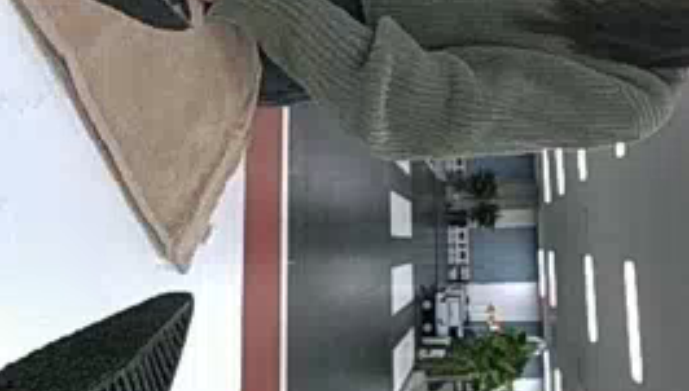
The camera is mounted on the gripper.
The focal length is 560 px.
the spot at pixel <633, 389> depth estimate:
6.057 m
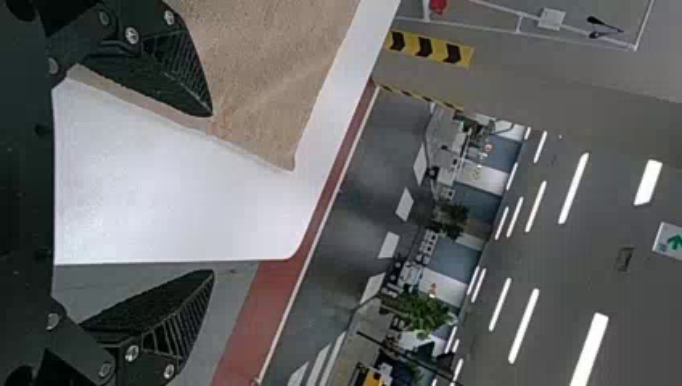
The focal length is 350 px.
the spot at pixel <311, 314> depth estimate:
3.994 m
